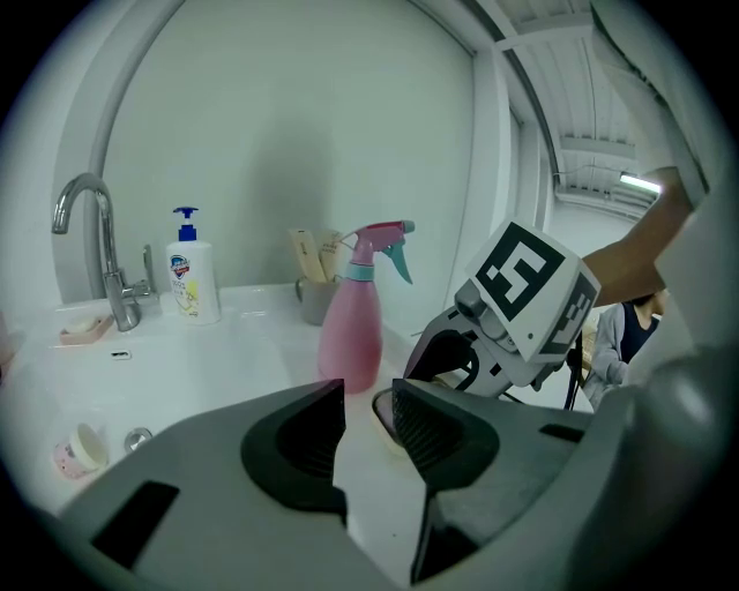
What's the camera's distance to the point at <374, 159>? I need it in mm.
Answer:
547 mm
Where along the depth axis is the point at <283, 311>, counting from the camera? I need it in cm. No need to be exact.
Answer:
37 cm
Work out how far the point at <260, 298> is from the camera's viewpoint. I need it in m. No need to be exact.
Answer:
0.35 m
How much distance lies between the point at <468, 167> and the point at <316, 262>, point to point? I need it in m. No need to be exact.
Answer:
1.11 m
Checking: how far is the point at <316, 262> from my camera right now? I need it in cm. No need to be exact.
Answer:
35 cm
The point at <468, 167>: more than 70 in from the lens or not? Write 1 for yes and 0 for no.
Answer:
0
